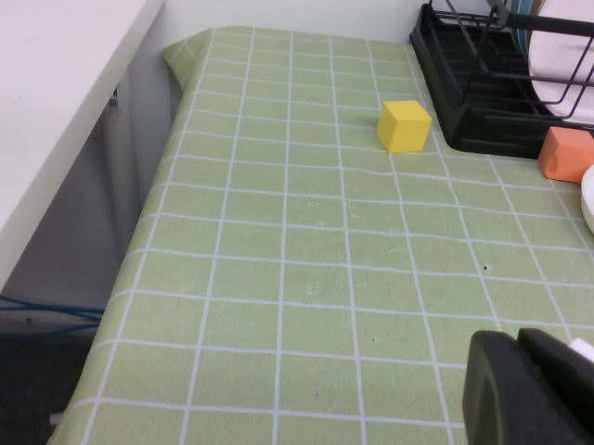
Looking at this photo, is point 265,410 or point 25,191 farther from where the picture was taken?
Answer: point 25,191
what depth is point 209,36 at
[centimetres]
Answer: about 70.4 cm
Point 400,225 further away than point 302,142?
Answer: no
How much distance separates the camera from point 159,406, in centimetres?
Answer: about 30.8 cm
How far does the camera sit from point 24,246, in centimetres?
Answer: about 37.3 cm
